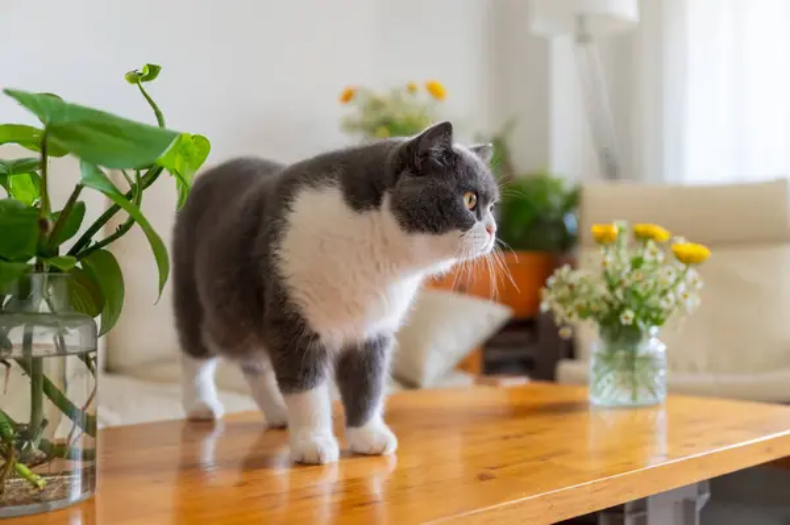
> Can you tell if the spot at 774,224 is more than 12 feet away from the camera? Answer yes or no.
No.
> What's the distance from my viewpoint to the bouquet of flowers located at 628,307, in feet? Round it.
5 feet.
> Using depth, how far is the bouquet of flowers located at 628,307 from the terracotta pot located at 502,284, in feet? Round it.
3 feet.
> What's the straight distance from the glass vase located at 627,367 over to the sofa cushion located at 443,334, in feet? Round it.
2 feet.
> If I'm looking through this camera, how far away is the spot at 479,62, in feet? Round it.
10 feet.
